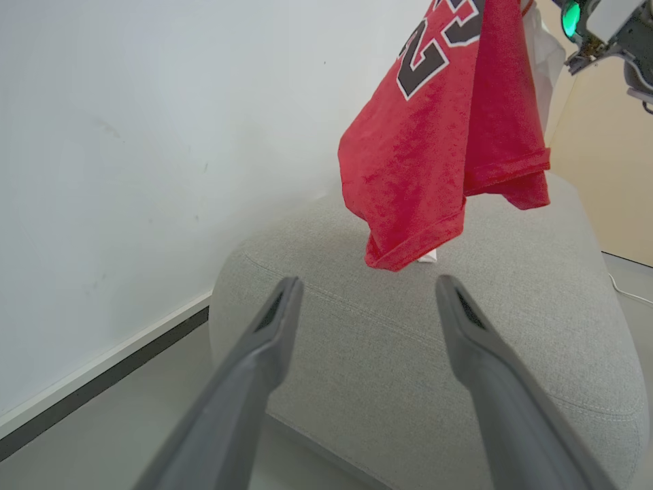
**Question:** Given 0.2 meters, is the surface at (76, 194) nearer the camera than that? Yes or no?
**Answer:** No

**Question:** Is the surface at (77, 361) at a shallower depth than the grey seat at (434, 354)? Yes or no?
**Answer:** No

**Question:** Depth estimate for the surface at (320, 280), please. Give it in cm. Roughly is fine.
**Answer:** ~41 centimeters

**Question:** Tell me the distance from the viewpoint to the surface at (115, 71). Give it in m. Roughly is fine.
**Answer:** ~0.47 meters

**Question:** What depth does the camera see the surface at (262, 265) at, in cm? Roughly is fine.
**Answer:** ~44 centimeters

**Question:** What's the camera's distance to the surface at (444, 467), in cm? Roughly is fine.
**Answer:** ~34 centimeters

